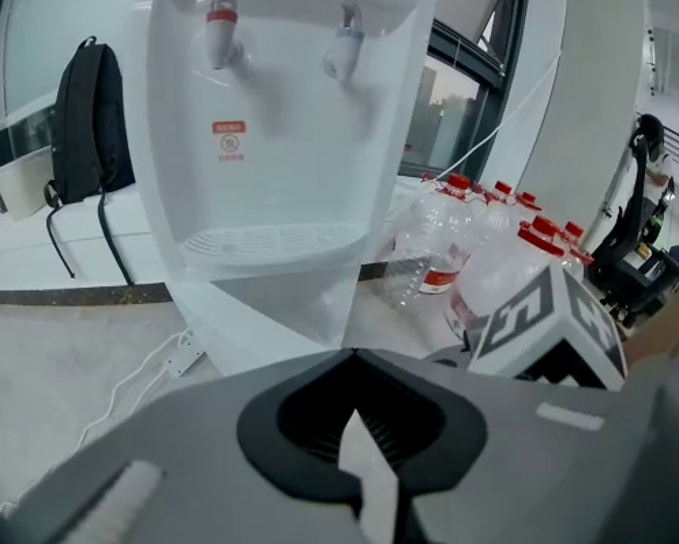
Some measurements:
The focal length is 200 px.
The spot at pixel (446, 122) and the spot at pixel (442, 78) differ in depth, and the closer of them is the spot at pixel (442, 78).
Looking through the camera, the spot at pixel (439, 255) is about 58 centimetres away.
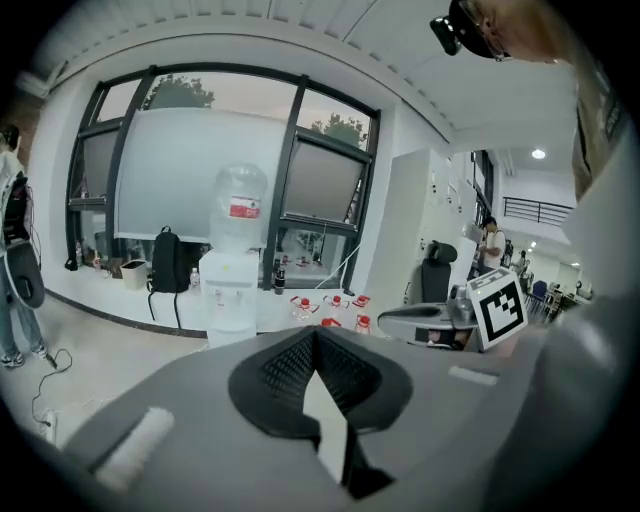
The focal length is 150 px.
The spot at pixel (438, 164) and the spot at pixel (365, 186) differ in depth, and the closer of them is the spot at pixel (438, 164).
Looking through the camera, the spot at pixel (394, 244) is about 120 centimetres away.
